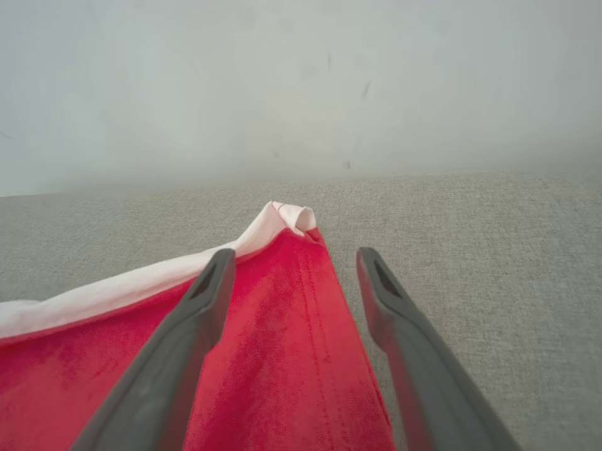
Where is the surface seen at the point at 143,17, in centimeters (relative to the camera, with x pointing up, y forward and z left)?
(18.8, 27.2, 14.2)

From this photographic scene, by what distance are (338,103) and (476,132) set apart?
0.143 m

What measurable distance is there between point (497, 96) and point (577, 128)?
3.59 inches

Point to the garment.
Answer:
(281,351)

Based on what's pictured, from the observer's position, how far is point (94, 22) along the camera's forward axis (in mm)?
281

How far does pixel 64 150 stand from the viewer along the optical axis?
40.8cm

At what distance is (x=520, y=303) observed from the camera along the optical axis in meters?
0.132

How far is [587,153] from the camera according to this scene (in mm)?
300

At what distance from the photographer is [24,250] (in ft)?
0.717

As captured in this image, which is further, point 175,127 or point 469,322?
point 175,127

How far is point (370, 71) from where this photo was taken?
0.915ft

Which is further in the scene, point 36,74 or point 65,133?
point 65,133

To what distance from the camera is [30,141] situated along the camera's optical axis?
40.4 cm

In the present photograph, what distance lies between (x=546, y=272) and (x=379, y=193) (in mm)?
101

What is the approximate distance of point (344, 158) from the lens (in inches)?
13.85

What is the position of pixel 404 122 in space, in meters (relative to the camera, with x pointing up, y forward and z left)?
(0.105, 0.310, -0.106)

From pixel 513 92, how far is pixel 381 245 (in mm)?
225

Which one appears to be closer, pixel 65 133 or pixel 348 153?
pixel 348 153
